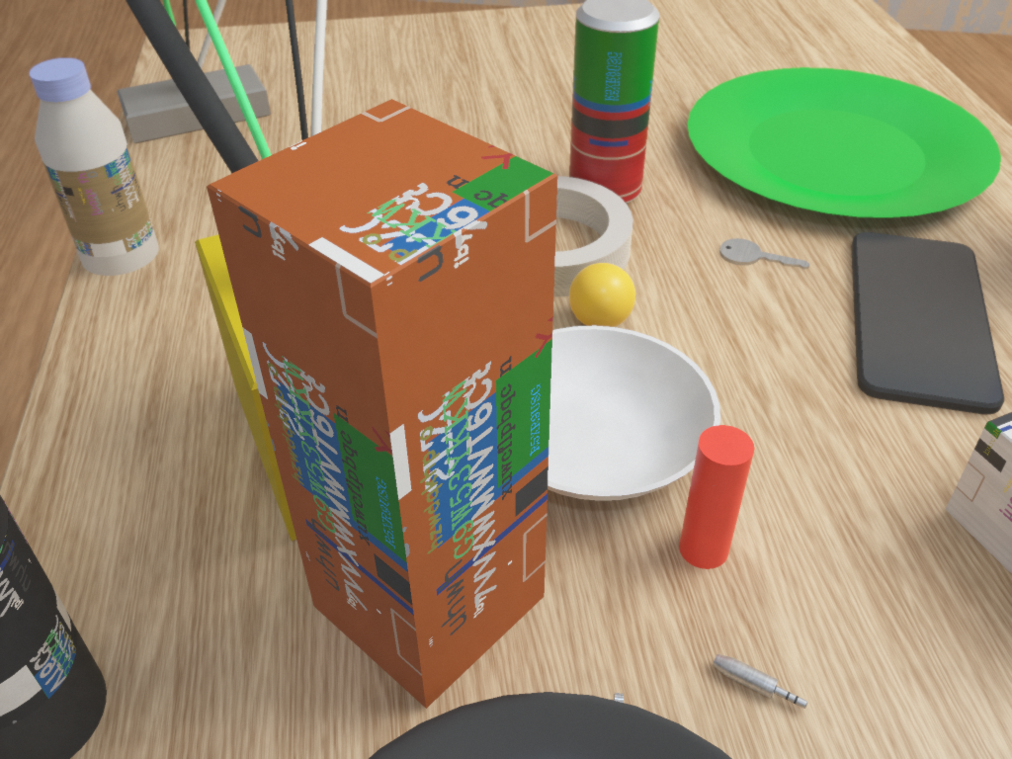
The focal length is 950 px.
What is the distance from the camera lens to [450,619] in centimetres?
37.6

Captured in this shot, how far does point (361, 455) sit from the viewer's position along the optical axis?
309 millimetres

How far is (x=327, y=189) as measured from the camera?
0.28 metres

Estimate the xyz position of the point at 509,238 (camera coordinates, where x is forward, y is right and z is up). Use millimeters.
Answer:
(285, 1, 42)

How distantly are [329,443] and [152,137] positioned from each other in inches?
20.76

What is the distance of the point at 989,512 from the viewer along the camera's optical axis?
1.467ft

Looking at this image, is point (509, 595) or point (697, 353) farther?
point (697, 353)

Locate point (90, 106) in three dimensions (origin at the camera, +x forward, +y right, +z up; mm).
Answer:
(564, -246, 162)

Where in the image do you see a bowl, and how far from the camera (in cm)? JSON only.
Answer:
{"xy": [623, 413], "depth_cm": 52.1}

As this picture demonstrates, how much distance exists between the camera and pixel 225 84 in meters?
0.77

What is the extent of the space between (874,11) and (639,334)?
23.40 inches

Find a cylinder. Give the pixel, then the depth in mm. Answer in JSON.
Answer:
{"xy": [716, 495], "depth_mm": 415}

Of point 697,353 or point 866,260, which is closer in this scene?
point 697,353

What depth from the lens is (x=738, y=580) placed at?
44.5 cm

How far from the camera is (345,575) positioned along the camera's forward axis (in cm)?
38.3

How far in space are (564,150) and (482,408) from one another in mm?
461

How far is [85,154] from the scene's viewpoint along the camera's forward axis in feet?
1.86

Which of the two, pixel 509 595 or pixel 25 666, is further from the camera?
pixel 509 595

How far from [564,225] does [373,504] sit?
0.38 metres
